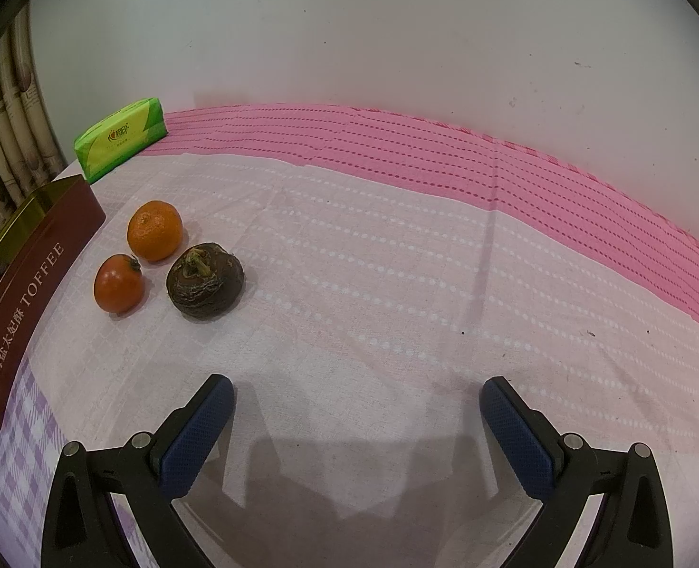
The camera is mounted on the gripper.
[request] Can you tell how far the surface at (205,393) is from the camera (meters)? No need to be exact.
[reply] around 0.09 m
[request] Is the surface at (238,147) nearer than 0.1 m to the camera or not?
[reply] no
